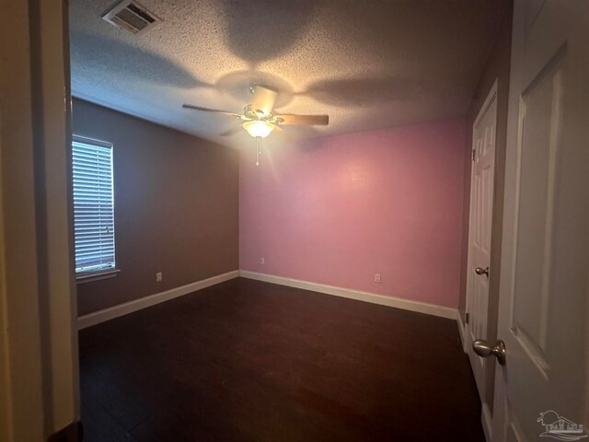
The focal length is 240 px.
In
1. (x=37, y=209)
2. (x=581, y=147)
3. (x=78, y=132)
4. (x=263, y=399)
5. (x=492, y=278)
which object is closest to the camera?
(x=37, y=209)

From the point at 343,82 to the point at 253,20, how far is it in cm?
92

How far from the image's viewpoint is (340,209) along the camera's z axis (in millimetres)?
3557

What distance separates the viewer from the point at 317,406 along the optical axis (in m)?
1.63

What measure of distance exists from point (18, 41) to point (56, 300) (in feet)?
1.14

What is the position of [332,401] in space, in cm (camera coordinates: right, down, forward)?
(26, 124, 168)

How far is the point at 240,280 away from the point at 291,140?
100 inches

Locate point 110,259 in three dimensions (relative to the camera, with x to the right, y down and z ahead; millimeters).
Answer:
(-2116, 440, 2803)

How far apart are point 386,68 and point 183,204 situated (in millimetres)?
2993

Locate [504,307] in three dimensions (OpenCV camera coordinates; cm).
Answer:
(62, 26, 72)

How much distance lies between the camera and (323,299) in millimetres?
3488

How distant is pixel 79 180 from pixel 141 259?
1.10 m

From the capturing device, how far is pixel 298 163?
12.6 feet

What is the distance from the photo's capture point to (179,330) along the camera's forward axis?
2586 mm

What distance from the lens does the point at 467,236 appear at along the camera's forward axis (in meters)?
2.41

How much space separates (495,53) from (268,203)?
3251 millimetres

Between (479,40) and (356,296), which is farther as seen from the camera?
(356,296)

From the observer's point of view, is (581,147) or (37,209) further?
(581,147)

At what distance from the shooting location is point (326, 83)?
6.86 ft

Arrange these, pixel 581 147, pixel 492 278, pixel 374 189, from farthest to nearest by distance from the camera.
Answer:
pixel 374 189 → pixel 492 278 → pixel 581 147

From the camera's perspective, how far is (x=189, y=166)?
355cm

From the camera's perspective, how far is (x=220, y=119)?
9.57 feet

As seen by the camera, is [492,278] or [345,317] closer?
[492,278]
